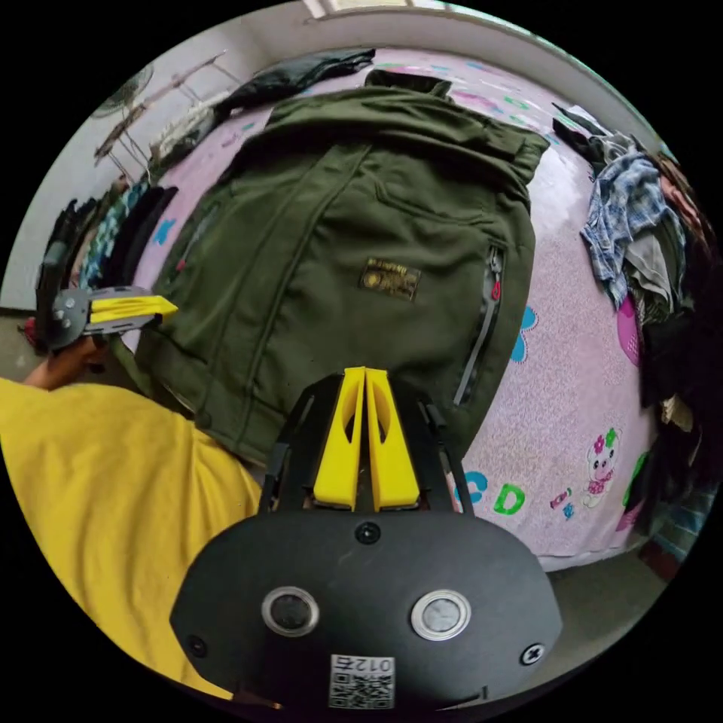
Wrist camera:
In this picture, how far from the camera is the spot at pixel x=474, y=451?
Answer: 18.5 centimetres
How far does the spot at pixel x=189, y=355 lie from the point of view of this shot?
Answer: 20.6 centimetres
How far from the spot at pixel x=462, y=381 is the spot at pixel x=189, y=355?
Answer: 29.9 centimetres
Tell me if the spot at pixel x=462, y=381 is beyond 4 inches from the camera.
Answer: Yep
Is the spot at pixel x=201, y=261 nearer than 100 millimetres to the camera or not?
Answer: Nope
